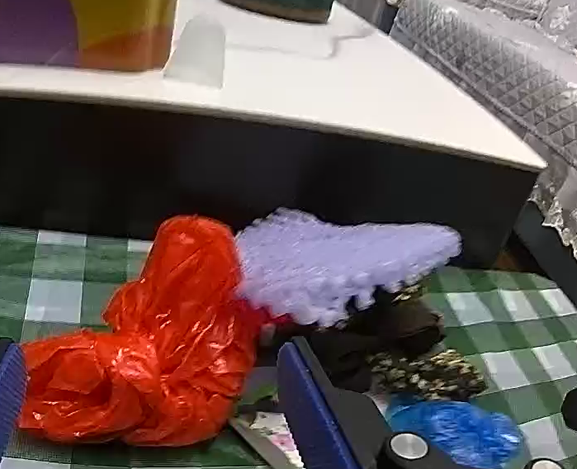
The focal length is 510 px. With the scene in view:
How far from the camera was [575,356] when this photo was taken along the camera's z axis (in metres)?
0.348

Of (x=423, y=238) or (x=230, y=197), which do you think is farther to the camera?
(x=230, y=197)

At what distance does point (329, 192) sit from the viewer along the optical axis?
328mm

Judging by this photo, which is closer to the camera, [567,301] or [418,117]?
[418,117]

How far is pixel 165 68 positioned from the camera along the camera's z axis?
296 millimetres

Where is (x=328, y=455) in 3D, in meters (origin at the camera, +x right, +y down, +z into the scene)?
(0.009, 0.038, 0.083)

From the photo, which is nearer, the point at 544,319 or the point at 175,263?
the point at 175,263

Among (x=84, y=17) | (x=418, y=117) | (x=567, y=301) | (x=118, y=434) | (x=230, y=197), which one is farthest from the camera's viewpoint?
(x=567, y=301)

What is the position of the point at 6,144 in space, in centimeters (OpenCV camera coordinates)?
(-16.1, -5.2, 25.7)

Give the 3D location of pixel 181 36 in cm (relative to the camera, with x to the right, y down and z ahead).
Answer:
(-7.5, -14.9, 35.5)

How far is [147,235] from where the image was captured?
315 mm

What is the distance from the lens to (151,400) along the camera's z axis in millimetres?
183

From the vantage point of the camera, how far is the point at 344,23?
619 mm

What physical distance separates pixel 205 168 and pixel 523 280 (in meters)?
0.295

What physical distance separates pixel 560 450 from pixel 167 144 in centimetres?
31.0

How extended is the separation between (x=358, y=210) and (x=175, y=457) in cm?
20.0

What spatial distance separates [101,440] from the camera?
0.190 meters

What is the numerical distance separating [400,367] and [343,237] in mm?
75

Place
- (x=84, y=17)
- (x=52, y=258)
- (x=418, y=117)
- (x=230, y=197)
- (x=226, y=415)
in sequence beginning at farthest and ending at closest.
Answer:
(x=418, y=117) → (x=230, y=197) → (x=52, y=258) → (x=84, y=17) → (x=226, y=415)

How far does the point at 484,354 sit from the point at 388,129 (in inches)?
6.41

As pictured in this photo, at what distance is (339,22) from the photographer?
611mm

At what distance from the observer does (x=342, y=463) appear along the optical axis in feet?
0.251

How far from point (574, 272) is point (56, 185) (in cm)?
92.6
